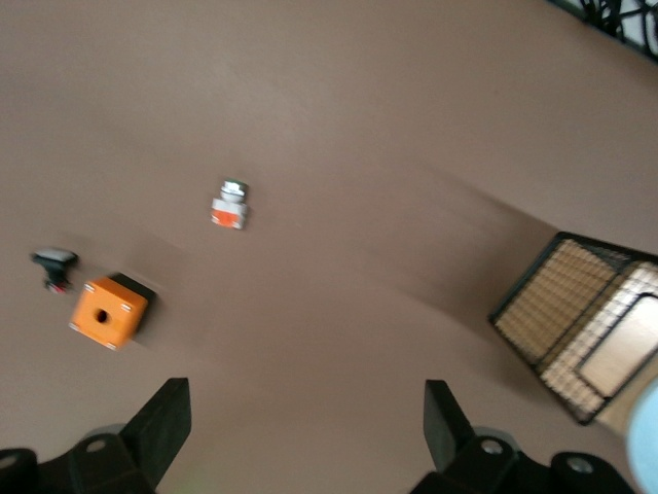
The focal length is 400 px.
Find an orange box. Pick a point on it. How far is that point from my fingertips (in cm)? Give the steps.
Where the fingertips would meet: at (307, 402), depth ≈ 16.4 cm
Orange box: at (113, 304), depth ≈ 54.5 cm
Forward = object depth - fingertip depth = 54.5 - 16.4 = 38.1 cm
Right of the fingertips ≈ -29.1 cm
Down from the fingertips ≈ 1.0 cm
Straight-line distance = sqrt(forward^2 + right^2 + down^2) = sqrt(38.1^2 + (-29.1)^2 + 1.0^2) = 48.0 cm
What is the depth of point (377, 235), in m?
0.559
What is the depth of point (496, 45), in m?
0.502
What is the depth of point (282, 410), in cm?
62.1
